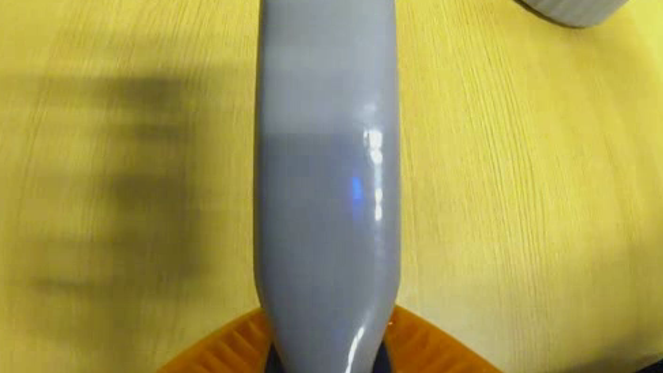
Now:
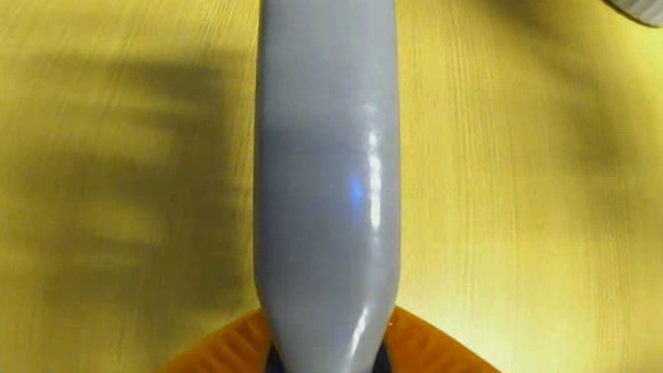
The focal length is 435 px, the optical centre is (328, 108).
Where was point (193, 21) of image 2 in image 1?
[100, 69]
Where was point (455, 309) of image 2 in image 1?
hidden
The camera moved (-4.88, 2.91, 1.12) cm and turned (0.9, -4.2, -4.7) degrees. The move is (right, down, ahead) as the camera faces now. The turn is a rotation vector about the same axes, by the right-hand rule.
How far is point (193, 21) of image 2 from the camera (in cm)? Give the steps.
Same point in image 1: (100, 69)
Lens distortion: too large to triangulate
Estimated depth ≈ 28.7 cm
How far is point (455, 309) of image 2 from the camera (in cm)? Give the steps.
Same point in image 1: hidden, so can't triangulate
Estimated depth ≈ 21.5 cm
